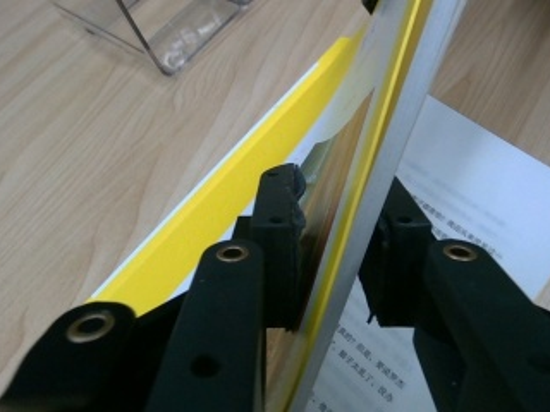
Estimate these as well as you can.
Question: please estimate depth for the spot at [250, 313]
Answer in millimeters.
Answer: 61 millimeters

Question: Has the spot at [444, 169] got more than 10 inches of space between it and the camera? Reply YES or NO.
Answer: NO

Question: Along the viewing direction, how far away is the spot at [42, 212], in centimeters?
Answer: 23.5 centimeters

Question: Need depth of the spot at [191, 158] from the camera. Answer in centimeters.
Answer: 22.7 centimeters

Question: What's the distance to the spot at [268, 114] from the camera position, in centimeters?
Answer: 22.0 centimeters

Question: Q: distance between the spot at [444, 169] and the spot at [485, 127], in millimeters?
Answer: 34 millimeters

